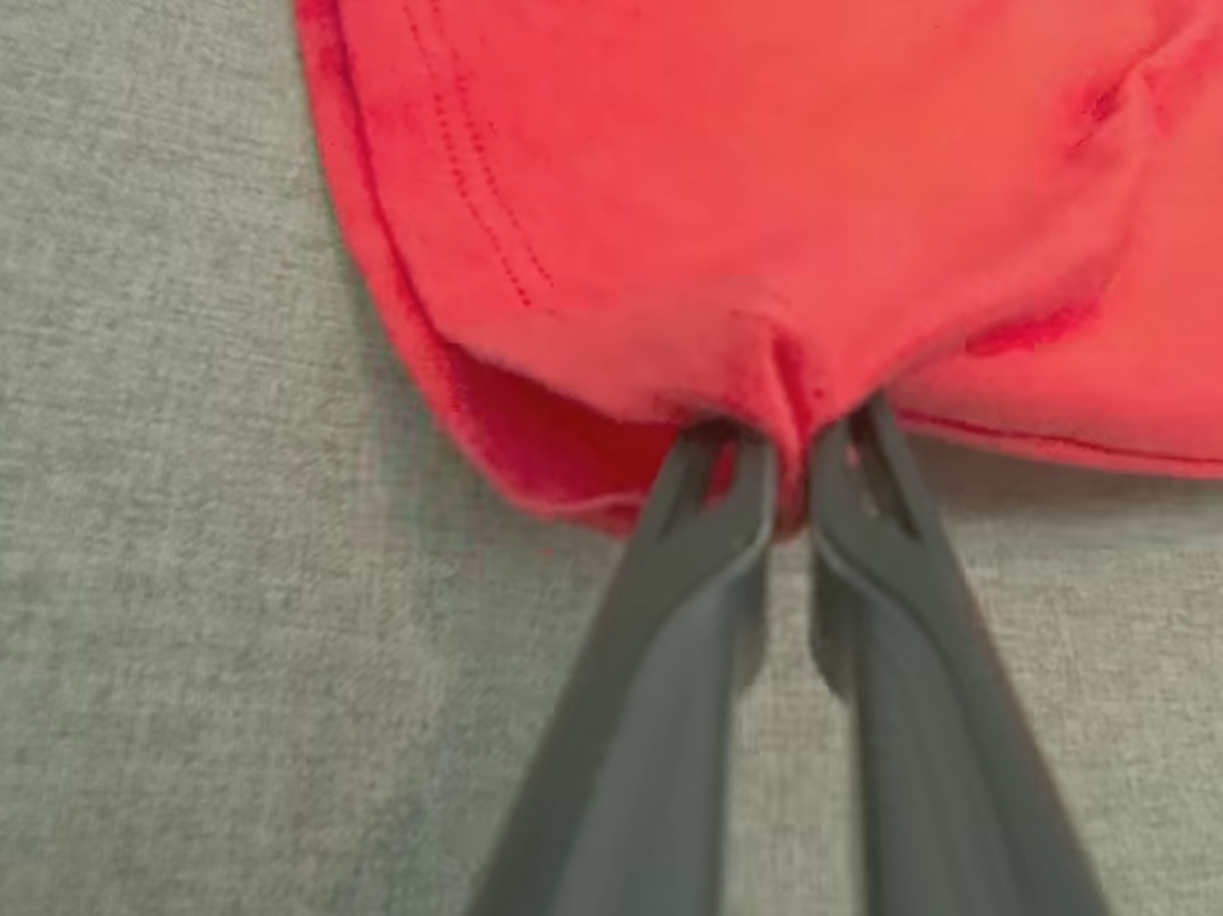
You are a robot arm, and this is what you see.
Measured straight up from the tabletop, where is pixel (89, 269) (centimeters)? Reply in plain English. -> It's 0.0cm up.
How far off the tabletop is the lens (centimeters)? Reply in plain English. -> It's 12.9cm up.
